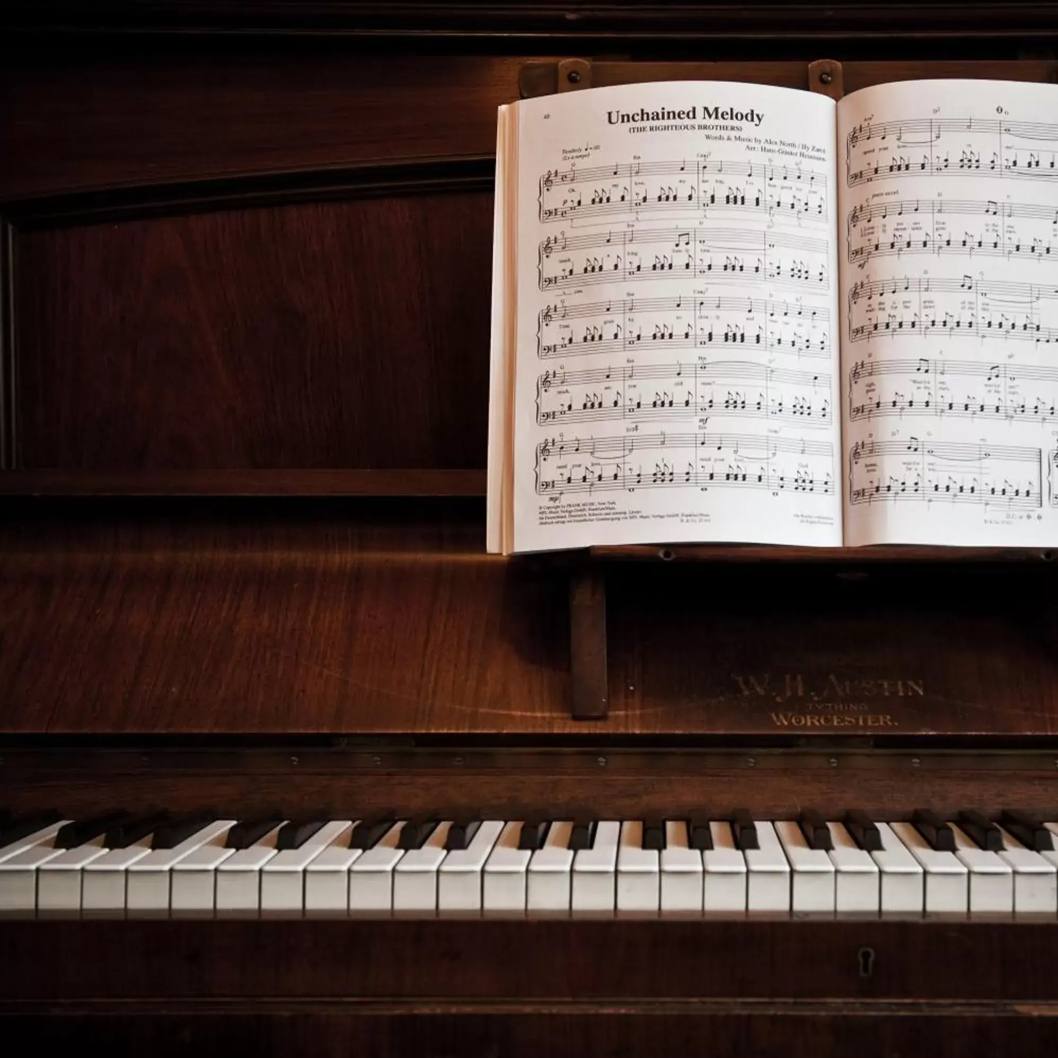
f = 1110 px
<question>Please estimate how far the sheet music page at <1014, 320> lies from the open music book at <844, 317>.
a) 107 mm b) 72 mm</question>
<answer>a</answer>
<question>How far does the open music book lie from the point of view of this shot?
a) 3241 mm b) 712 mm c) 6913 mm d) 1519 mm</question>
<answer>b</answer>
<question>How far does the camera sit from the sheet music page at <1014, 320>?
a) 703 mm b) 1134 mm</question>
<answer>a</answer>
